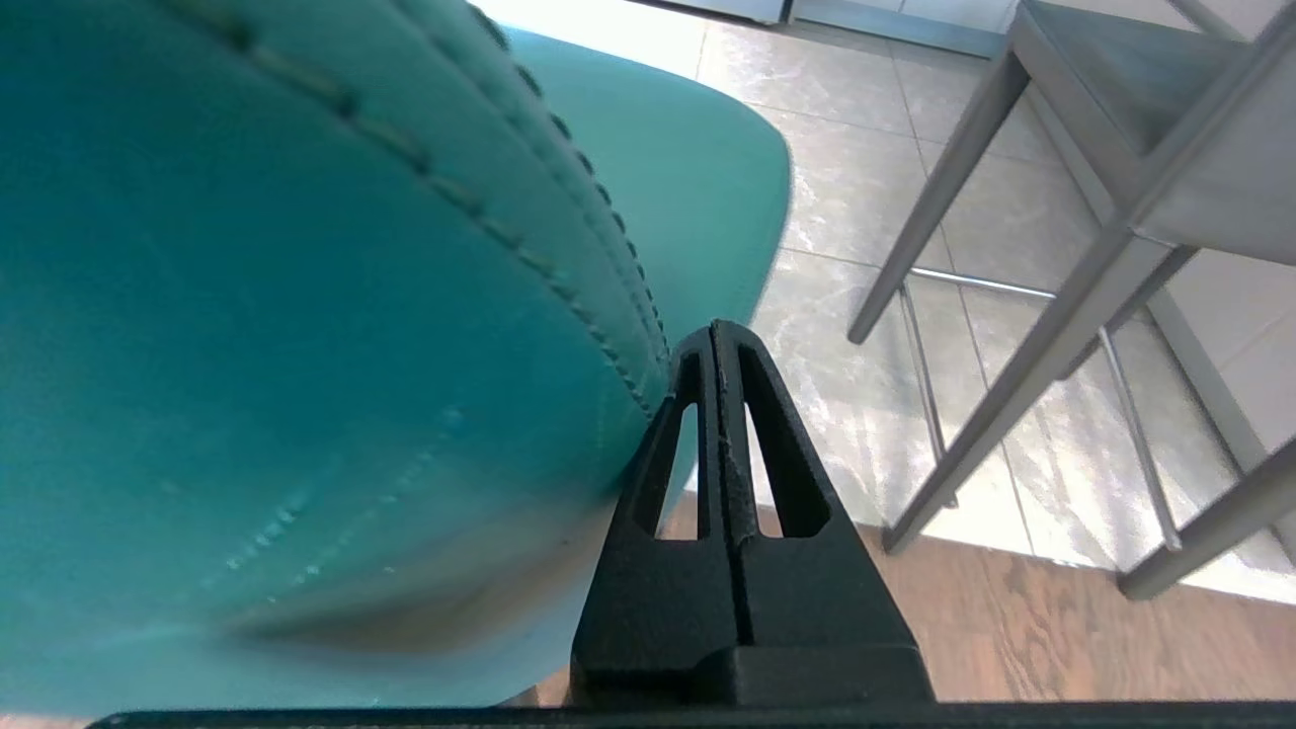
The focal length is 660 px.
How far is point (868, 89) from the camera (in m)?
1.936
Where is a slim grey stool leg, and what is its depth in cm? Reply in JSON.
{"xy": [1005, 82], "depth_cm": 86.1}
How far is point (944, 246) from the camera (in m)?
1.470
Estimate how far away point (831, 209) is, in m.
1.492
